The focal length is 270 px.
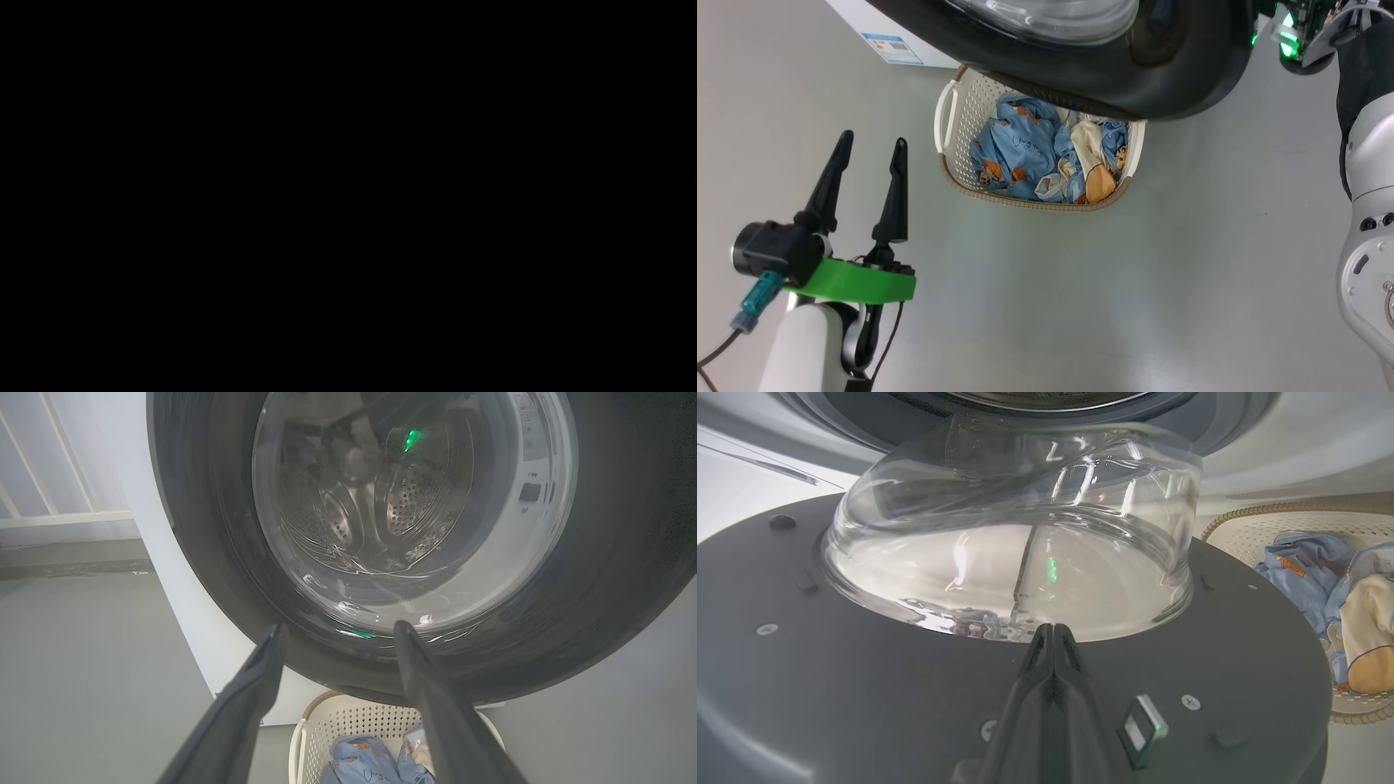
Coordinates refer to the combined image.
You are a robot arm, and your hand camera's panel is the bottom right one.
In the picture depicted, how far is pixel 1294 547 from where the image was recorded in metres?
0.377

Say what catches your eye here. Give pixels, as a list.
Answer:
- glass bowl (1013, 555)

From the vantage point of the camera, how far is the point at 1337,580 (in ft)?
1.105
